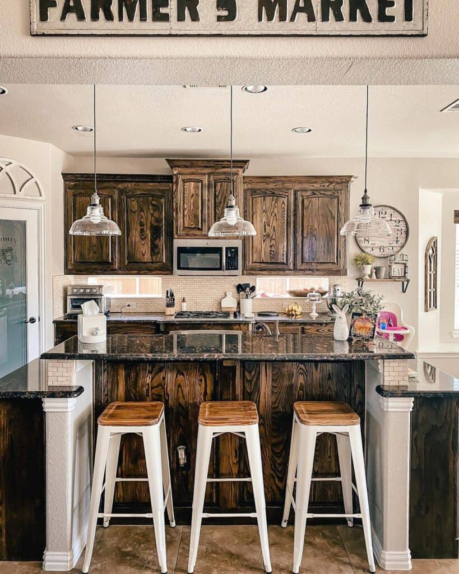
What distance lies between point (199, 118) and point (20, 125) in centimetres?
161

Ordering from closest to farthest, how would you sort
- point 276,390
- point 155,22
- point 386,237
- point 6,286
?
point 155,22 < point 276,390 < point 6,286 < point 386,237

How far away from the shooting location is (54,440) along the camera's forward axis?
2.28 metres

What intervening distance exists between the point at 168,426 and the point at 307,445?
34.3 inches

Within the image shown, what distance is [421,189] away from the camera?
5.15 meters

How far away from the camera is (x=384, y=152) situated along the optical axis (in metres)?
4.99

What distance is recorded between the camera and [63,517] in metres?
2.27

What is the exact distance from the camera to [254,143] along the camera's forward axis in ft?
15.0

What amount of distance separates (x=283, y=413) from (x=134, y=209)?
310 centimetres

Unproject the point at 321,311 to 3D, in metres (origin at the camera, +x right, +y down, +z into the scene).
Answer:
(1.09, 0.29, 5.34)

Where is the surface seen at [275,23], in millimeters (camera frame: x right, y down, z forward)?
(162, -927, 1583)

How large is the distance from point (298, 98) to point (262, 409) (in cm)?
223

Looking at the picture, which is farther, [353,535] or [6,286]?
[6,286]

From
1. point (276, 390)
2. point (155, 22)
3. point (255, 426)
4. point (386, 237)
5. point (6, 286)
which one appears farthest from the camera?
point (386, 237)

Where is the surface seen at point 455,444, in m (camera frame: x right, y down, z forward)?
(1.18, 0.83, 2.35)

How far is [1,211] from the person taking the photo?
426 centimetres

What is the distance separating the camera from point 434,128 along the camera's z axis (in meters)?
4.07

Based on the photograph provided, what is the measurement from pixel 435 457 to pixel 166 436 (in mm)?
1471

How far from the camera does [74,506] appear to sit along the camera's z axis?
7.73 ft

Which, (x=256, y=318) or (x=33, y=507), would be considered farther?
(x=256, y=318)

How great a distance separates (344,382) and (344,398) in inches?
3.6

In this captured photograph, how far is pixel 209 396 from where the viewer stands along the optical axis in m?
2.66
